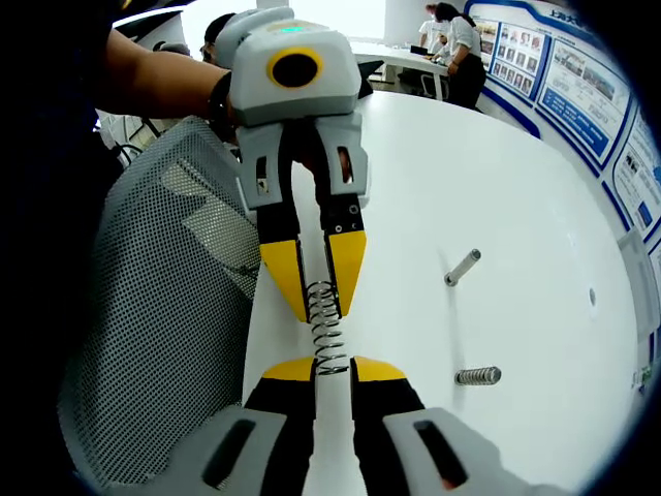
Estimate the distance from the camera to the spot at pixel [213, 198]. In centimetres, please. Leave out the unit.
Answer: 21.0
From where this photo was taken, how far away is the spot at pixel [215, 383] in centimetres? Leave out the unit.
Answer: 17.5
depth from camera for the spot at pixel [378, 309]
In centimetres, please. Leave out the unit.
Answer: 20.5
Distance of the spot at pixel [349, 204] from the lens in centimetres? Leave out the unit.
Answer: 12.0
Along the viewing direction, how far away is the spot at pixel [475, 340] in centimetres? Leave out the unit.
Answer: 18.2
